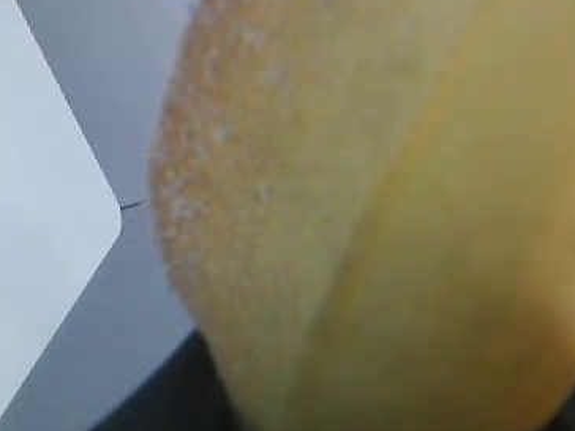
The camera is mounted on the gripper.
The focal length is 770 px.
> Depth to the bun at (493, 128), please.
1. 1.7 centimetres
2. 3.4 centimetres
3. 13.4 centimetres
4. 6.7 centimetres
4
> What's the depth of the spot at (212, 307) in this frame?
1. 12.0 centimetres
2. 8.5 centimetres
2
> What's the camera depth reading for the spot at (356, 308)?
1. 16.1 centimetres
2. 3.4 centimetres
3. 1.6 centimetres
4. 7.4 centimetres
4
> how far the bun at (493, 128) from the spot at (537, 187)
0.7 centimetres
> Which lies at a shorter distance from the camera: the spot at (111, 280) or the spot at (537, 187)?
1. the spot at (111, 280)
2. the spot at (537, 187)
2
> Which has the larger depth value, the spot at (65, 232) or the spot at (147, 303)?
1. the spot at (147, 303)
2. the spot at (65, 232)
1
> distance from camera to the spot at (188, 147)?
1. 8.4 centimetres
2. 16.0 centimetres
1
